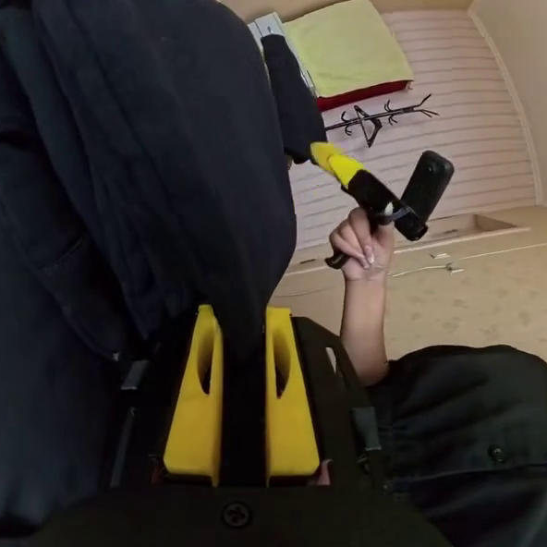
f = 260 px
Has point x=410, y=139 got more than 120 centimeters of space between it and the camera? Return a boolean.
true

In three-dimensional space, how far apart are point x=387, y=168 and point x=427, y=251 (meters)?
1.422

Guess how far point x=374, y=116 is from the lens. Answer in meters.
2.400

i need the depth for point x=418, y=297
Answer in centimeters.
120.0

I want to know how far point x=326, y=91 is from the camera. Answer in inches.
88.9

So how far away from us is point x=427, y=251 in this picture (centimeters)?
176.3

